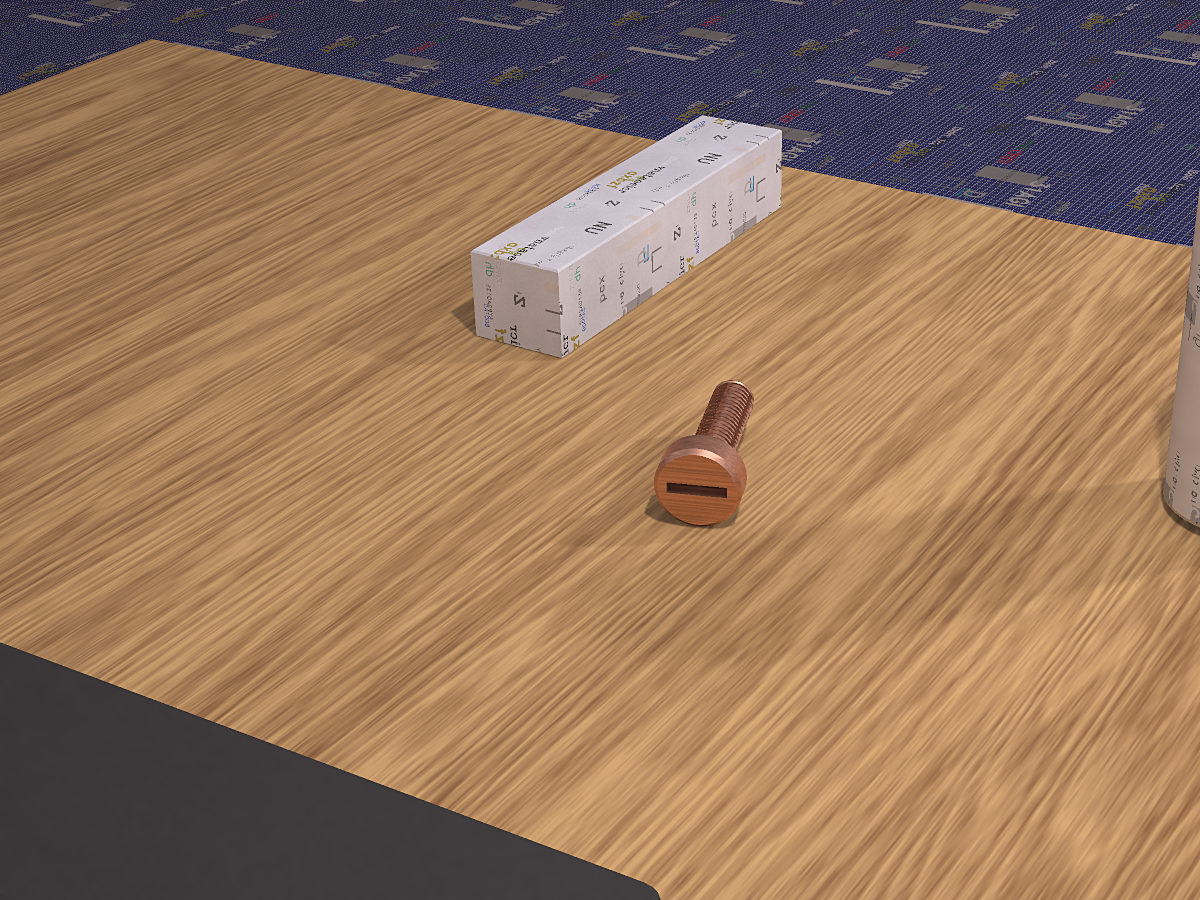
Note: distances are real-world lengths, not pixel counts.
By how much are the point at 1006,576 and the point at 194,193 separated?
490mm

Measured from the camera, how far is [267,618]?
0.638 meters

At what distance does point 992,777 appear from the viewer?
55.6cm

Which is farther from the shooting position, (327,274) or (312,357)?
(327,274)

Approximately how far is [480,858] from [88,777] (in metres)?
0.117

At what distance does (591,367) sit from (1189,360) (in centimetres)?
24.2

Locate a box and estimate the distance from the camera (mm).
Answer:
(625, 235), 813 mm

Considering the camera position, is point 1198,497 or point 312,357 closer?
point 1198,497

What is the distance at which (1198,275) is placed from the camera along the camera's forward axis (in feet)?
2.070

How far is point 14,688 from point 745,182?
0.430 metres

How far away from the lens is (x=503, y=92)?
3.185 m

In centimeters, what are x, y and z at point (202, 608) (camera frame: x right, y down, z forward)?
(-12.9, 5.1, 64.5)

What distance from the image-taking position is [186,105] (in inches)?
42.64

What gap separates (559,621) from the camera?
63.1 cm

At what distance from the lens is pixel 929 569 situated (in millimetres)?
651

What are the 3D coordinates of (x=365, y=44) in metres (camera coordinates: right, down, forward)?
(-0.405, -0.701, 3.432)

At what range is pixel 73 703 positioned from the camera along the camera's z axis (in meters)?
0.581
